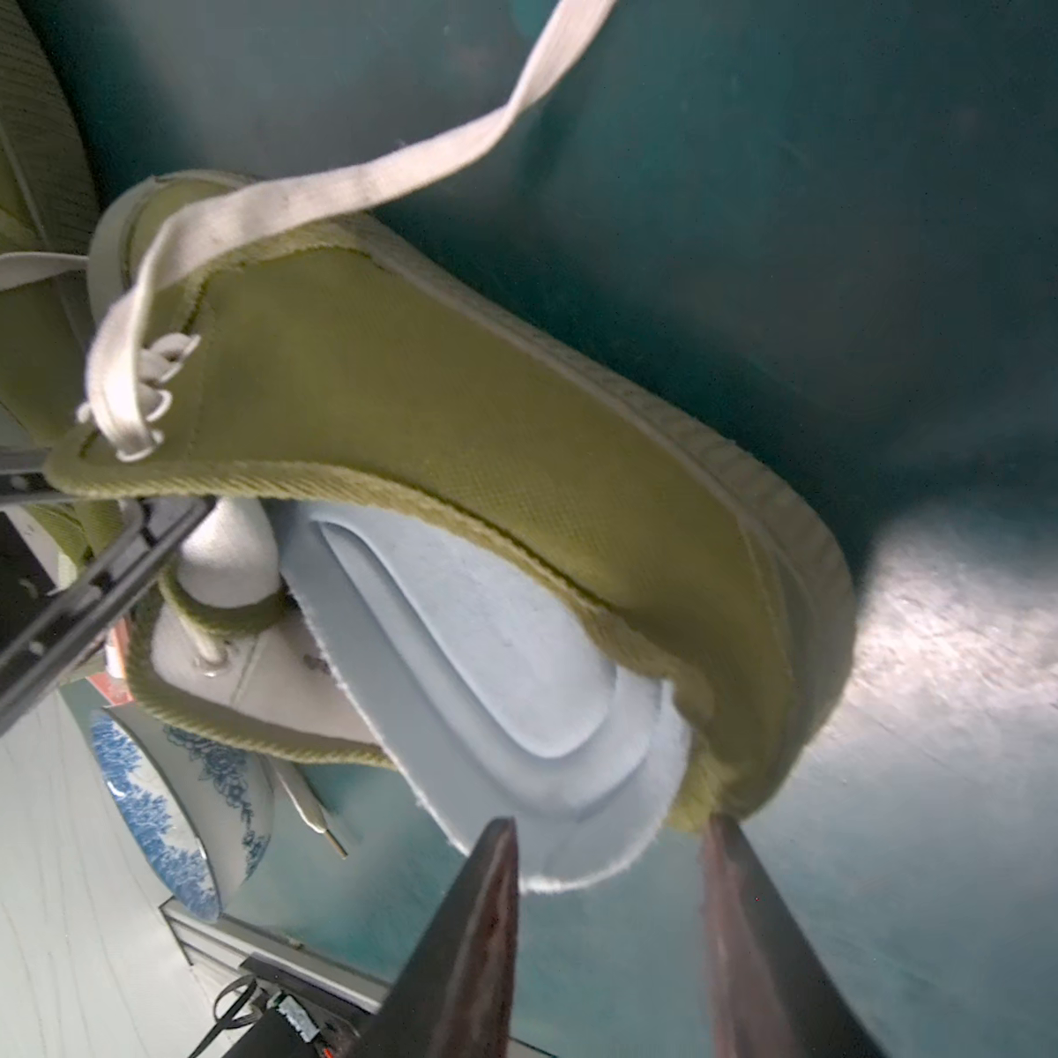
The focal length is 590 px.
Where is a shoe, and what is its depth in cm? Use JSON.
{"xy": [578, 604], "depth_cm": 9.7}
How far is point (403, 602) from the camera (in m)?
0.147
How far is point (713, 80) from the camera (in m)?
0.121
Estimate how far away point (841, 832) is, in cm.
15.7
